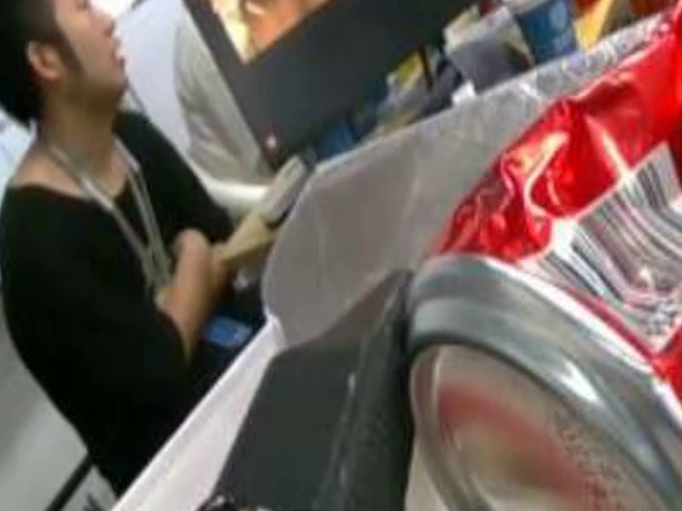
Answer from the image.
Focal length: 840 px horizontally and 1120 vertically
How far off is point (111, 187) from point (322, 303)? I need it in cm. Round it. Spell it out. One hundred forty-nine centimetres.
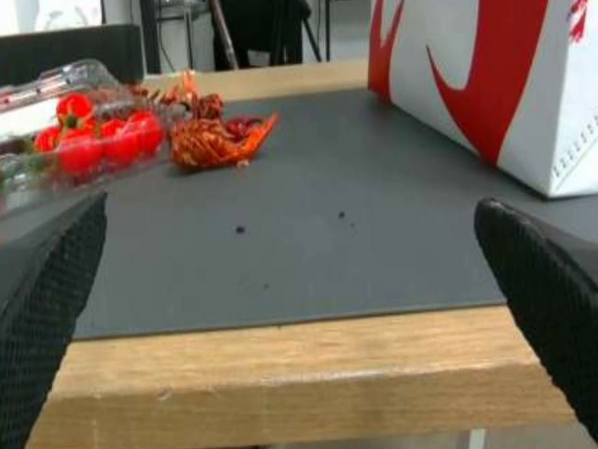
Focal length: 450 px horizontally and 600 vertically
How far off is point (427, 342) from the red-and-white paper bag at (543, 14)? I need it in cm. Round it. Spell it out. Seventeen centimetres.
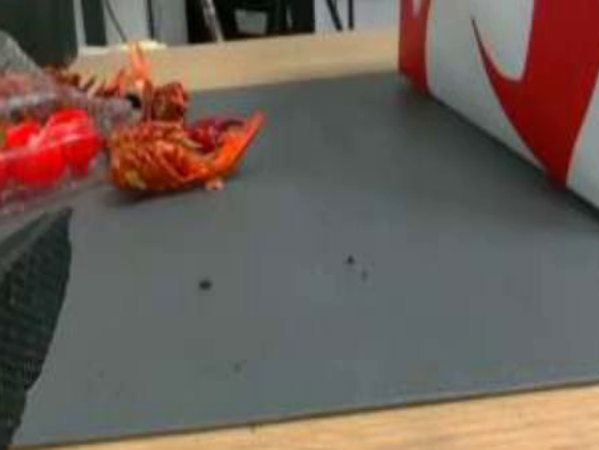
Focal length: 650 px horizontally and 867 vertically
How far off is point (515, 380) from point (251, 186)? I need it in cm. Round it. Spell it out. Nineteen centimetres.
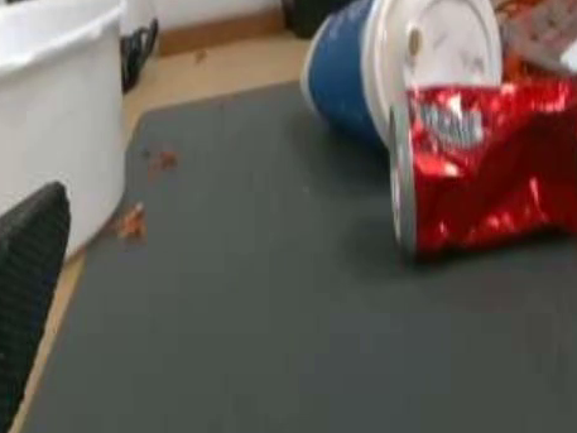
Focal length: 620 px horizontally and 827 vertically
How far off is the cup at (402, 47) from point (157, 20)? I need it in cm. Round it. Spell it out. Forty-seven centimetres.
